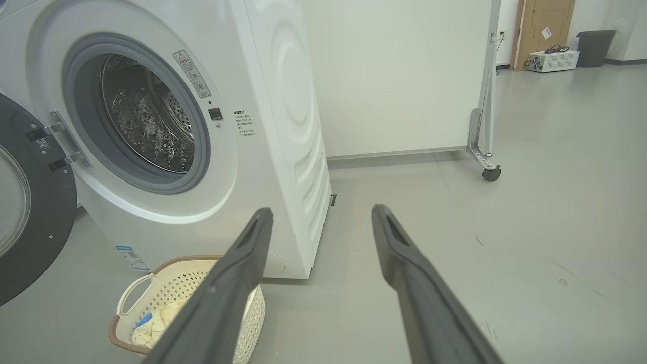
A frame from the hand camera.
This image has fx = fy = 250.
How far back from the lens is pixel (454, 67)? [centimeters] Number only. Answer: 92.5
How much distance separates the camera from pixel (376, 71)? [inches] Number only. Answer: 38.0
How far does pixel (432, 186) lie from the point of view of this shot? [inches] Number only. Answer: 38.6
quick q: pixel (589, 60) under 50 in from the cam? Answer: nope
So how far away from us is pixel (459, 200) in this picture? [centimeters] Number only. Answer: 88.2
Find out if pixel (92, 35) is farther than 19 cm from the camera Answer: yep
